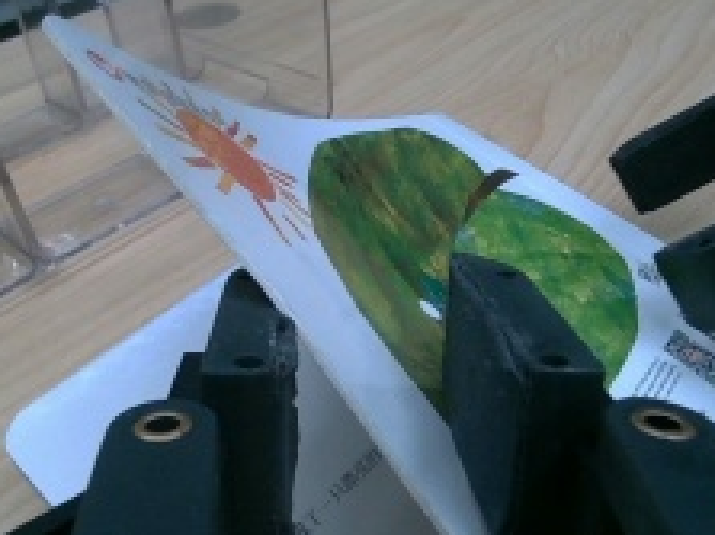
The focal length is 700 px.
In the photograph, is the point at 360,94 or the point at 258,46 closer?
the point at 258,46

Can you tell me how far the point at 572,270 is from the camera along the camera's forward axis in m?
0.190

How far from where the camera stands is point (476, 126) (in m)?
0.339

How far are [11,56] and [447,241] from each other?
0.391m

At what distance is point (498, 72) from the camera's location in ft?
1.258

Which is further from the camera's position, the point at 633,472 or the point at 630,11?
the point at 630,11

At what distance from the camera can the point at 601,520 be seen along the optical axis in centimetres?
7.1

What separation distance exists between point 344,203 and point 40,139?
25.7 centimetres

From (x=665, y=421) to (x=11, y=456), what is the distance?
0.188 meters

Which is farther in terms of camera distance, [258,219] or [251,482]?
[258,219]

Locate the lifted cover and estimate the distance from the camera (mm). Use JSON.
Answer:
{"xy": [392, 229], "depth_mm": 162}

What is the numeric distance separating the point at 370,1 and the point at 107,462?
464mm

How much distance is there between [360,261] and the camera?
137 millimetres

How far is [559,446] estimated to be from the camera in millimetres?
77

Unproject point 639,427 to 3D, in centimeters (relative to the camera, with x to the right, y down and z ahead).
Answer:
(2.8, 1.6, 7.1)

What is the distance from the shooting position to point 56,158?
0.335 metres

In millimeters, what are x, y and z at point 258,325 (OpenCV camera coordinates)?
(-13, 7, 86)

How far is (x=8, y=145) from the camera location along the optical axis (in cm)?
33.9
